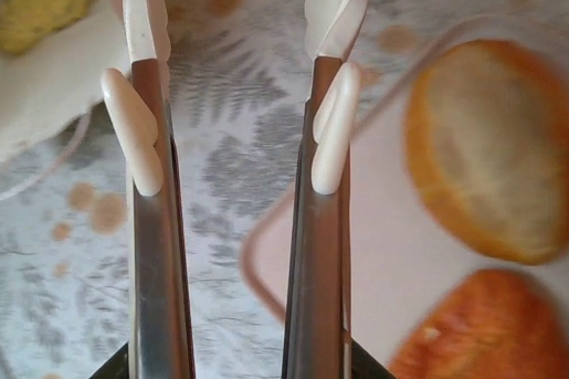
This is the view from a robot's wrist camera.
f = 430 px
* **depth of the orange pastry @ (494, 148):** 23.3 centimetres.
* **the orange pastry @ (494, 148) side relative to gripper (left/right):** Right.
